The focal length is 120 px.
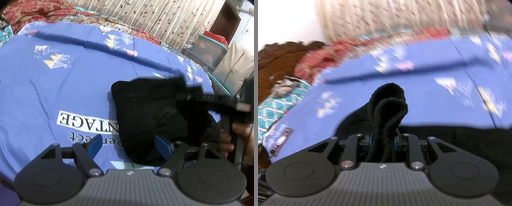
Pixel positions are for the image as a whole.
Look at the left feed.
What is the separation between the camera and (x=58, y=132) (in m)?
0.175

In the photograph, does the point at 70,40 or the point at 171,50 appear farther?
the point at 171,50

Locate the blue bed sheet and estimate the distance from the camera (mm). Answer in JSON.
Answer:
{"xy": [63, 82], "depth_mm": 265}

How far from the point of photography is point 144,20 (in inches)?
44.61

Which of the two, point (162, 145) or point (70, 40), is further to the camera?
point (70, 40)

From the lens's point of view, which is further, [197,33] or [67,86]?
[197,33]

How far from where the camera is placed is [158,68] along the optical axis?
2.192ft

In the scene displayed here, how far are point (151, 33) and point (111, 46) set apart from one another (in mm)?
1033

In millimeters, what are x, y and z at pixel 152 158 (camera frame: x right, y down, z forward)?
(38, 80, 179)

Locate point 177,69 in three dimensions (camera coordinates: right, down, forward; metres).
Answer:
(0.325, -0.268, 0.727)

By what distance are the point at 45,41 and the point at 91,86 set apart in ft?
1.477

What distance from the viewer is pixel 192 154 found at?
3.39 inches

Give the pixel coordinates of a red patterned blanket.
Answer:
[32,12]

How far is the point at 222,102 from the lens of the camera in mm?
153

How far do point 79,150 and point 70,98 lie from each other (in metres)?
0.192

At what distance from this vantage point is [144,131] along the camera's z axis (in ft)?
0.603

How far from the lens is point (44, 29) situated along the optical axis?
0.413 meters

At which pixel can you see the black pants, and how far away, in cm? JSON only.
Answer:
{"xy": [147, 110], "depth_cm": 20.8}

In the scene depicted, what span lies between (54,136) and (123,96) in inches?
6.50

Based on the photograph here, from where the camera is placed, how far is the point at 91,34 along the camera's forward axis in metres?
0.518
